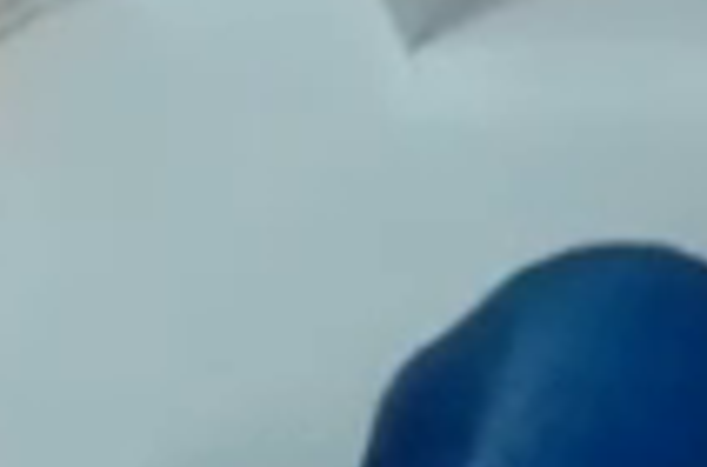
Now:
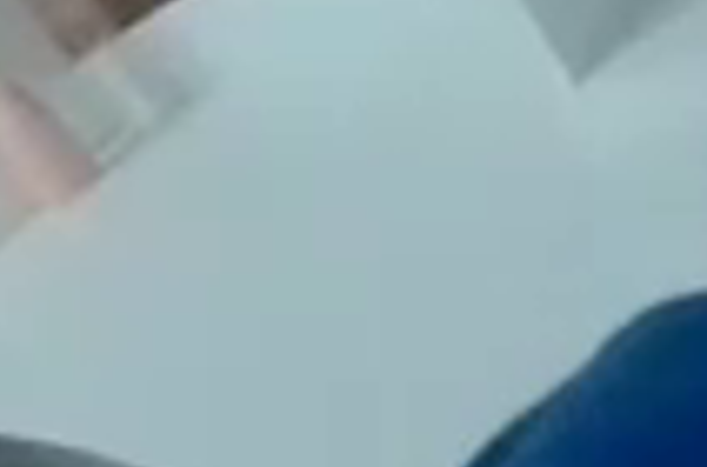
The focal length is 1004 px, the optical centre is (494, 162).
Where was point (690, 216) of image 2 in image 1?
[497, 210]
